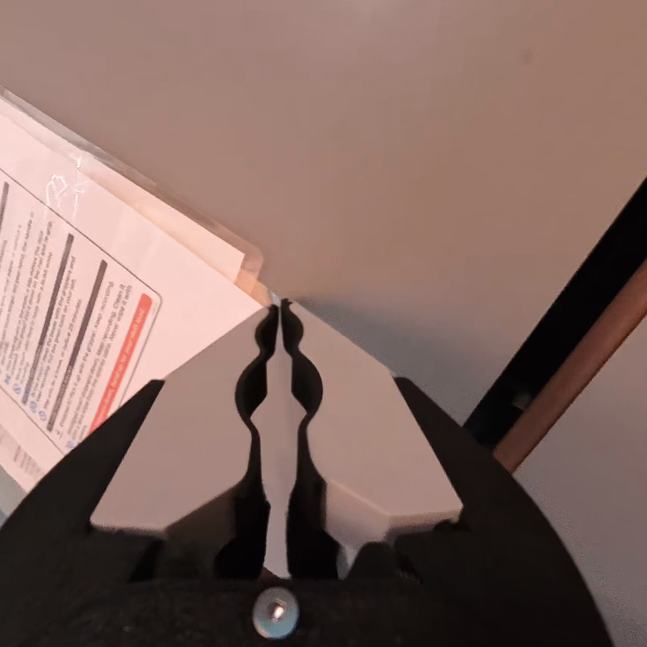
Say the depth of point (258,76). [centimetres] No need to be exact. Depth: 15 cm.
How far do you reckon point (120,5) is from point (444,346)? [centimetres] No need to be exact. That's roughly 19 cm.
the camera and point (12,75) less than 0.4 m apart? yes
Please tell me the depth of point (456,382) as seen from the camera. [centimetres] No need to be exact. 14 cm, roughly.
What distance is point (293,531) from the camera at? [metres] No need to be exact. It's roughly 0.17 m from the lens.
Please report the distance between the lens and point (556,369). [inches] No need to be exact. The camera is 5 in from point (556,369).
